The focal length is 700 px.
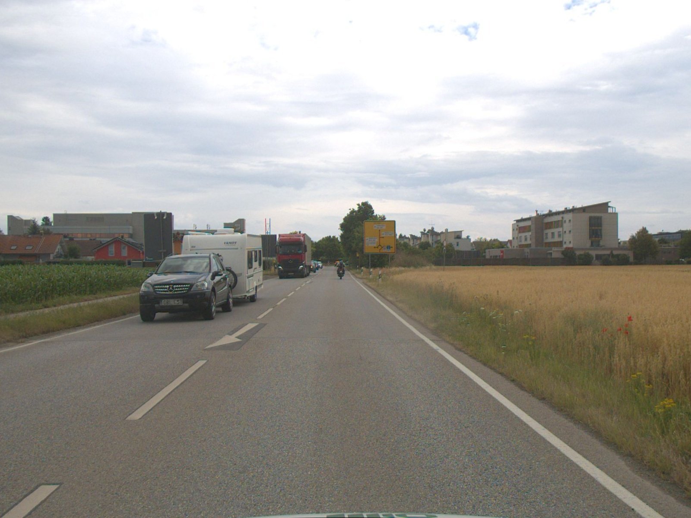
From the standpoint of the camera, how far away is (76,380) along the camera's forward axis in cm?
898

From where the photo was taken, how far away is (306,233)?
6767 centimetres

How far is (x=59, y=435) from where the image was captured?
6.01m

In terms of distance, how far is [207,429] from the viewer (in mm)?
6267

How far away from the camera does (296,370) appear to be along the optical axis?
9.75 metres

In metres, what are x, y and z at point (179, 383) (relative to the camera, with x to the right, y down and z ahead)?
(-2.04, 1.46, 8.62)

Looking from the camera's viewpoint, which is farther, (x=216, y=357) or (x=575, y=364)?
(x=216, y=357)

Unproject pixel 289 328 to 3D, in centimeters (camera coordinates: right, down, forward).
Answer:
(-126, 149, 1575)

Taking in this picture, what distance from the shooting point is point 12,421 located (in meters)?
6.77

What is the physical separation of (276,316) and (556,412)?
1249 cm

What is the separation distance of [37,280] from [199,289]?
52.0 ft

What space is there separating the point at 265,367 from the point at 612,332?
4772mm

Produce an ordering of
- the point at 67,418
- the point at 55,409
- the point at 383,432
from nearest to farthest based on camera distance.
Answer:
the point at 383,432 → the point at 67,418 → the point at 55,409

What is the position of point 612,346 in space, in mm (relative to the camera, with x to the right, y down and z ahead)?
(3608, 1126, 9434)

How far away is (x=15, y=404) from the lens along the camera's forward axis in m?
7.55

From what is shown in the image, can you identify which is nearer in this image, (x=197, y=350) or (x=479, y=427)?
(x=479, y=427)

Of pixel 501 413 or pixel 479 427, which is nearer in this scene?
pixel 479 427

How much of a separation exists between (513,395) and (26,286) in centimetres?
2731

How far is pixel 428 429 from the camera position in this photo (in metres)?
6.37

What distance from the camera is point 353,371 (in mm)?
9599

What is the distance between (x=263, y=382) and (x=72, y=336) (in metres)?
7.67

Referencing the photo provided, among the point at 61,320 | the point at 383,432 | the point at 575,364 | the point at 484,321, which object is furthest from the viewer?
the point at 61,320

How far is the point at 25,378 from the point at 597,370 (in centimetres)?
747
